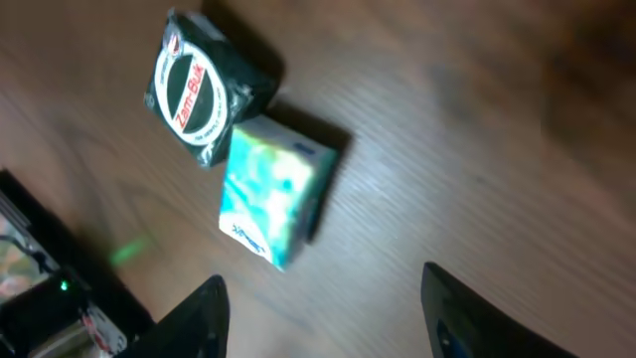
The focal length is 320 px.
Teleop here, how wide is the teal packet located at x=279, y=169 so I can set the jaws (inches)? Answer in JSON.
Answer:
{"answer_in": 2.1}
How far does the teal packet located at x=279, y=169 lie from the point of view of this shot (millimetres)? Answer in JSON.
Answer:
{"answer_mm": 158}
